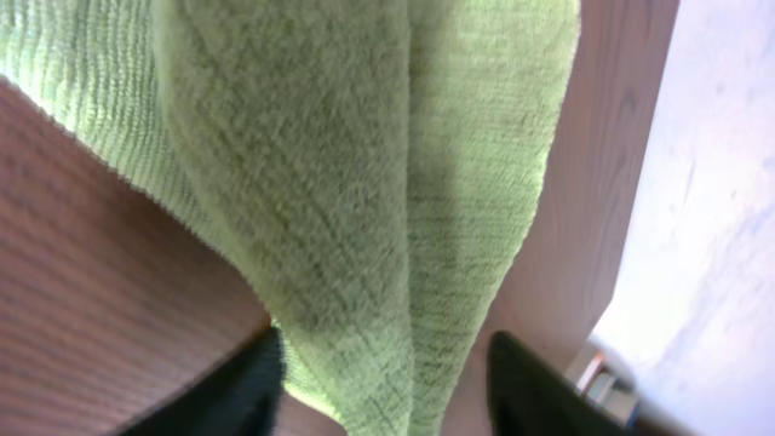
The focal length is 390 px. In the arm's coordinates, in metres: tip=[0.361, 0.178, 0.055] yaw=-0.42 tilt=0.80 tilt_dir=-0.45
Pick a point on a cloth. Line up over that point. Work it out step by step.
Cloth: at (303, 115)
Where the gripper would land: (327, 318)
Offset right in the picture ≈ 0.000 m
Offset up in the picture ≈ 0.055 m
Picture right, in the arm's axes = (cos(yaw), sin(yaw)) = (cos(-0.42), sin(-0.42)) = (0.913, -0.408)
Picture up, in the arm's axes = (-sin(yaw), cos(yaw)) = (0.408, 0.913)
Move = offset right · picture right + offset up · picture up = 0.000 · (0.913, -0.408) + 0.055 · (0.408, 0.913) = (0.022, 0.050) m
New position = tip + move = (0.361, 0.178) + (0.022, 0.050) = (0.383, 0.228) m
Distance to move = √(0.022² + 0.050²) = 0.055 m
Lined up to begin with (within 0.02 m)? 0.055 ≥ 0.02, so no
